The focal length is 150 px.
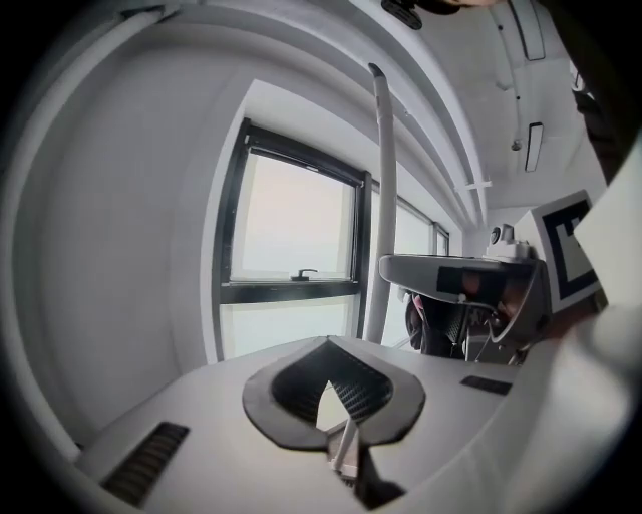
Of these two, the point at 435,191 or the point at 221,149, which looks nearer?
the point at 221,149

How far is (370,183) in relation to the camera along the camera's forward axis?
1.074 m

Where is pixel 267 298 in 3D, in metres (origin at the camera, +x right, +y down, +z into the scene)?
(-0.280, 0.204, 0.727)

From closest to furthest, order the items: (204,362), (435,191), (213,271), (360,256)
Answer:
(204,362), (213,271), (360,256), (435,191)

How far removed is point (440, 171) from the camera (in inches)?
44.86

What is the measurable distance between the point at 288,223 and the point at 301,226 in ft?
0.271

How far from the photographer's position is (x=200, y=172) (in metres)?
0.327

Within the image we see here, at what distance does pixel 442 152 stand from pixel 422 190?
0.379 m

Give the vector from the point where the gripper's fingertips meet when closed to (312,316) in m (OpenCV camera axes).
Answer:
(-0.075, 0.326, 0.836)

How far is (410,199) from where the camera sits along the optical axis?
1.407 metres

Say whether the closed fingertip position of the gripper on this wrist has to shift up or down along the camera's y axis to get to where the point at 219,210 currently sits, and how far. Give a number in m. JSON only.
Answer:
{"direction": "up", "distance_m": 0.258}

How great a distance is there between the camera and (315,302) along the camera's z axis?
3.130 feet

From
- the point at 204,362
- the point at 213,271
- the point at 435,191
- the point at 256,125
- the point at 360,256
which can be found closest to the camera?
the point at 204,362

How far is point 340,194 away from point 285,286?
0.736m

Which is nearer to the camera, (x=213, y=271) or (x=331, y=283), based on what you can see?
(x=213, y=271)

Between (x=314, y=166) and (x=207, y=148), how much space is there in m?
0.648

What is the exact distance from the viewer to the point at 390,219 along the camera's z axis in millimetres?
149

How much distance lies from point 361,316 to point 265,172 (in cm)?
112.4

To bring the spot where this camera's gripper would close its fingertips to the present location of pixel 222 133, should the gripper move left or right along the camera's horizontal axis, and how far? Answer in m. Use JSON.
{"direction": "left", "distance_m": 0.324}

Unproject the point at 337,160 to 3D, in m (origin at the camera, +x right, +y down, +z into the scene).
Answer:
(0.101, -0.678, 0.942)

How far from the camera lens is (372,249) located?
120.7cm

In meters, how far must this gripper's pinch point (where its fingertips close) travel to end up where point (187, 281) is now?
0.425

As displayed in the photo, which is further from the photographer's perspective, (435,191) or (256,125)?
(435,191)

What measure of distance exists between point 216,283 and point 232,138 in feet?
1.995

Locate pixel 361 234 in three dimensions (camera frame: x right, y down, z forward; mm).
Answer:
(272, -167, 1044)

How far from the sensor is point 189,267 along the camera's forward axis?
325mm

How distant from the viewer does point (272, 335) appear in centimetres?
80.1
